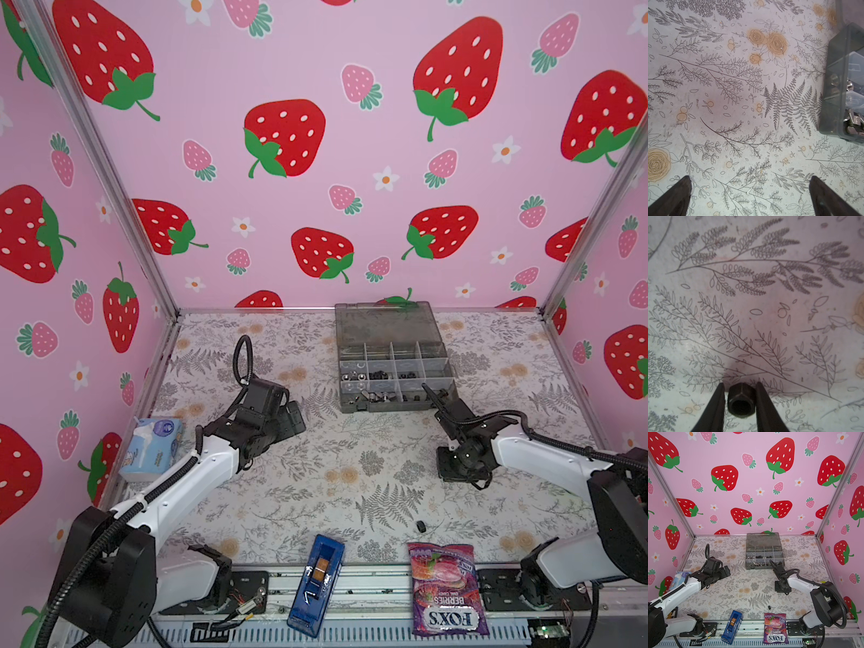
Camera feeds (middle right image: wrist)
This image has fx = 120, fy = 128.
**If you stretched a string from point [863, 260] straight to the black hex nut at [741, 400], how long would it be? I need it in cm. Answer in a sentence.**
Point [863, 260] and the black hex nut at [741, 400] sit about 11.3 cm from each other.

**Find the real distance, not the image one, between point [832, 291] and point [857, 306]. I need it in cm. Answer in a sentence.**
Point [832, 291] and point [857, 306] are 1.8 cm apart.

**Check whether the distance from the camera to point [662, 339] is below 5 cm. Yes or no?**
No

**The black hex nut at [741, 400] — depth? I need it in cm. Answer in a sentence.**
The distance from the camera to the black hex nut at [741, 400] comes out to 9.3 cm.

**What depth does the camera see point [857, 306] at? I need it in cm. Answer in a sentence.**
From the viewpoint of this photo, point [857, 306] is 8.2 cm away.

